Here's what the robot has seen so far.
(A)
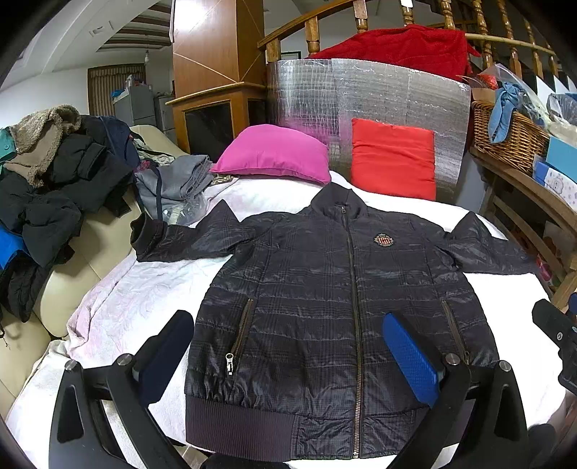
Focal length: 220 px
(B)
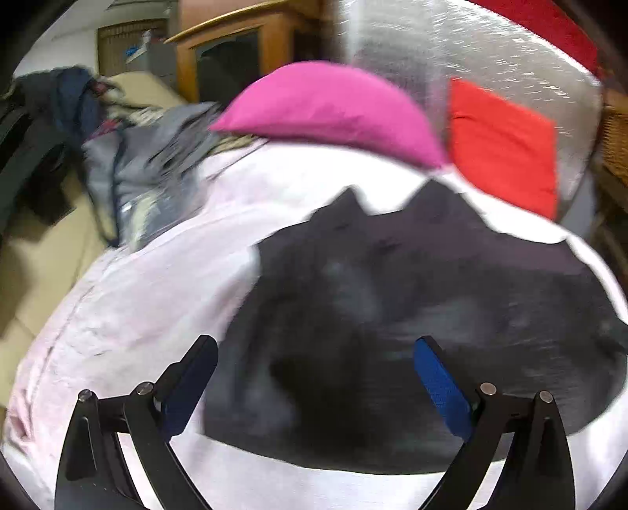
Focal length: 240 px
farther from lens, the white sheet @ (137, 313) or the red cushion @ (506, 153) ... red cushion
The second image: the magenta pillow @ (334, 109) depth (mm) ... 289
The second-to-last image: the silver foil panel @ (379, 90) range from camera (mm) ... 765
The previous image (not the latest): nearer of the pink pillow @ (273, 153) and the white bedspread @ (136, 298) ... white bedspread
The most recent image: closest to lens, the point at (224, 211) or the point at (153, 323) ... point at (153, 323)
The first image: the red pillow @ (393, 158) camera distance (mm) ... 807
